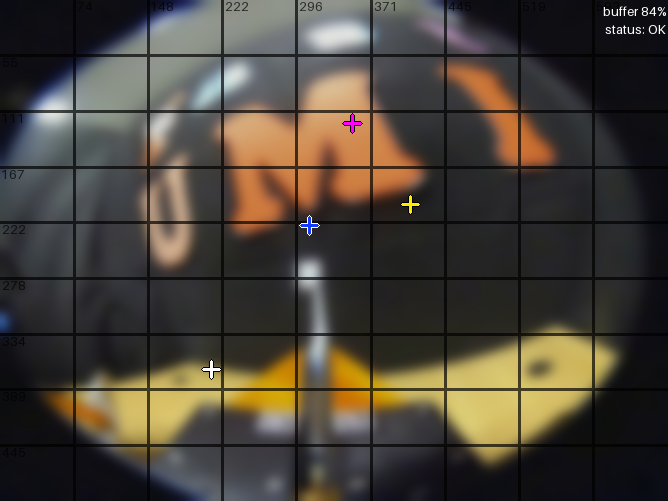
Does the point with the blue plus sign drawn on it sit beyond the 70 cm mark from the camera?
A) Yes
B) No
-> B
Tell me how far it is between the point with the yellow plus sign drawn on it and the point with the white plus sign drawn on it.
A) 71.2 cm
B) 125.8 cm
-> A
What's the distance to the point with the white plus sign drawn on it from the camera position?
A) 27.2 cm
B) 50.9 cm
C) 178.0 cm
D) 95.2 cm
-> B
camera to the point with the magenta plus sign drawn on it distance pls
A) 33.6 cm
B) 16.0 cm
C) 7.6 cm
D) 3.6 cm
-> A
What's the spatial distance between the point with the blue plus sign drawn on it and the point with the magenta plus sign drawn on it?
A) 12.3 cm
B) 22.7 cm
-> B
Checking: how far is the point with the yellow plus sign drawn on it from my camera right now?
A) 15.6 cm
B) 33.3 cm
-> B
